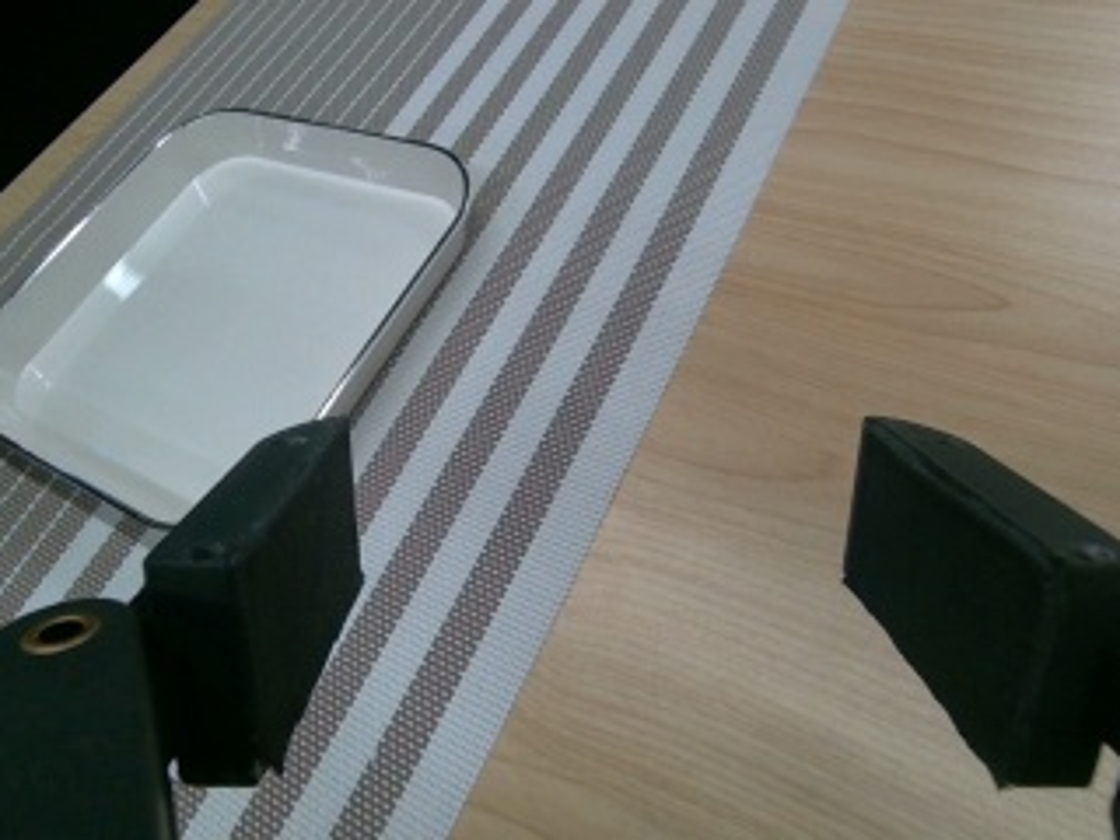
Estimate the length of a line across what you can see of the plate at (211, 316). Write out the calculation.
Physical size ≈ 15.6 cm
Edges: (68, 474), (379, 137)
Size in pixels = √((379 - 68)² + (474 - 137)²) = 459 px
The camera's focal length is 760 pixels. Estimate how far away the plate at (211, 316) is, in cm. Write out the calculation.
Depth = focal length · physical size / size in pixels = 760 · 15.6 / 459 = 25.8 cm
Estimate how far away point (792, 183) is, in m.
0.24
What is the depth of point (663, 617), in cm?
17.9
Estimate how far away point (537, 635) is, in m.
0.18
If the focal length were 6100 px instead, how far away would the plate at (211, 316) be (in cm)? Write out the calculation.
Depth = focal length · physical size / size in pixels = 6100 · 15.6 / 459 = 207.3 cm
